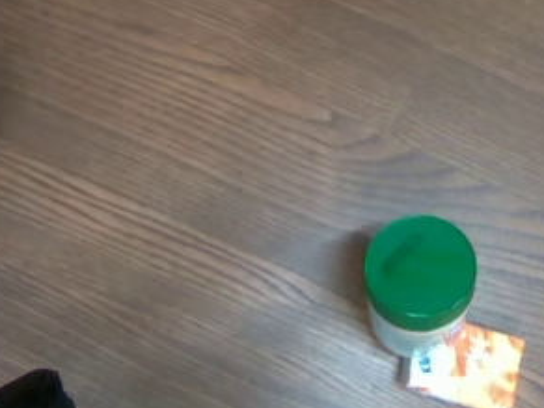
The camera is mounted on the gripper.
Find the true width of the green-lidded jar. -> 6.1 cm
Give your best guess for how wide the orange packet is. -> 6.7 cm
